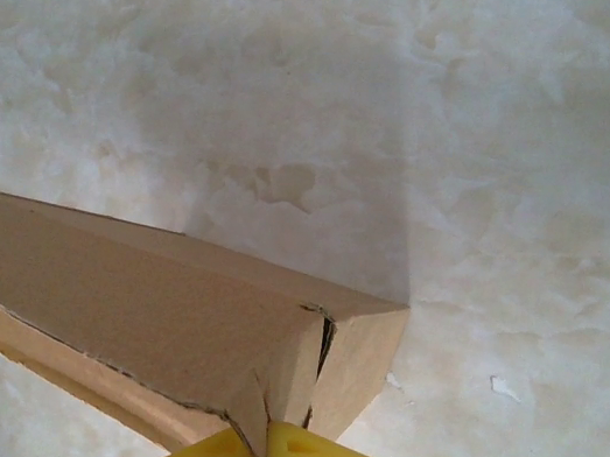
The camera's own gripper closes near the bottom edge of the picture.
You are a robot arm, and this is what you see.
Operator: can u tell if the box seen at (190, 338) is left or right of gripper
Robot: Should be left.
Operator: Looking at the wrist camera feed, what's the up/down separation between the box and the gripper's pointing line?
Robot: Just 0.026 metres up.
